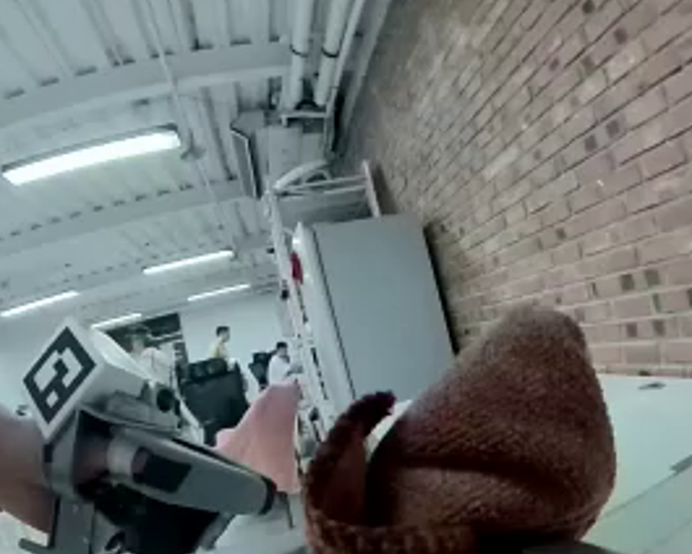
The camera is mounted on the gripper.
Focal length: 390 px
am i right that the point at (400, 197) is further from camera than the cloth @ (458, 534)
Yes
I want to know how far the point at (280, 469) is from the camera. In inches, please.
79.1 in
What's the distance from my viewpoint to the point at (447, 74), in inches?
57.1 in
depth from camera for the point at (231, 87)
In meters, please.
2.810 m
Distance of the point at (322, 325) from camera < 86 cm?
No
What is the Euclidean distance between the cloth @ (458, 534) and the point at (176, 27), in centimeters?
270.4 cm
